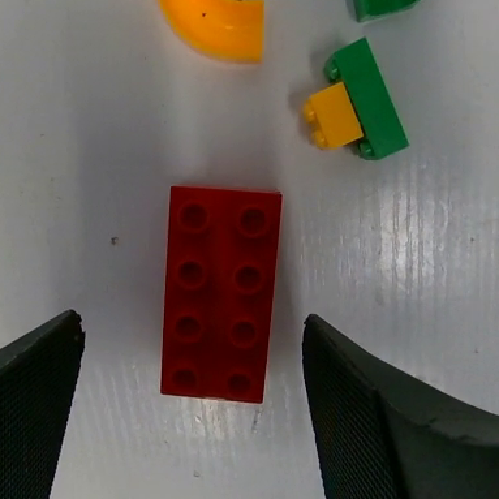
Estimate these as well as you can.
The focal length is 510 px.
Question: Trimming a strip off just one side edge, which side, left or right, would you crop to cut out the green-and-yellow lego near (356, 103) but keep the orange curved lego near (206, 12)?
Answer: Right

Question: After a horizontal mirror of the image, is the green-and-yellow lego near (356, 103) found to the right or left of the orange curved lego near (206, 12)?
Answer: Left

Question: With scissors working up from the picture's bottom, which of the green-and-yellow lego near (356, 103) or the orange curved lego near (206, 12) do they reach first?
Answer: The green-and-yellow lego

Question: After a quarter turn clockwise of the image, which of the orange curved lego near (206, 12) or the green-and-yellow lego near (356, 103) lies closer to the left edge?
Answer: The green-and-yellow lego

